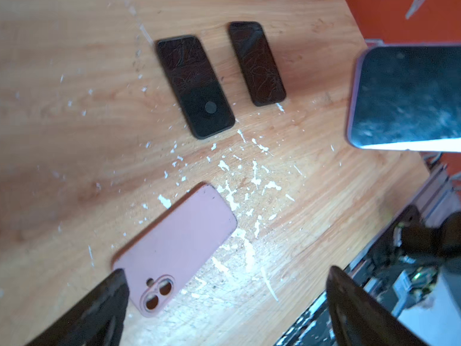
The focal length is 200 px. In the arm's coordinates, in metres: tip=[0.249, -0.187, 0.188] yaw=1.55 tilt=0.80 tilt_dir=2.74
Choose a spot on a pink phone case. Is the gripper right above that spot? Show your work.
Pink phone case: at (166, 254)
Spot straight below the gripper: (172, 244)
Offset right in the picture ~ -0.006 m
Offset up in the picture ~ -0.010 m
Picture right, in the arm's axes = (cos(yaw), sin(yaw)) = (cos(1.55), sin(1.55)) = (0.021, 1.000)
Picture up, in the arm's axes = (-sin(yaw), cos(yaw)) = (-1.000, 0.021)
Move = offset right * picture right + offset up * picture up = -0.006 * (0.021, 1.000) + (-0.010) * (-1.000, 0.021) = (0.010, -0.006) m
Goal = tip + move = (0.249, -0.187) + (0.010, -0.006) = (0.259, -0.193) m
Length of the move = sqrt(0.010**2 + (-0.006)**2) = 0.012 m
Lined up (within 0.02 m)? 0.012 < 0.02, so yes
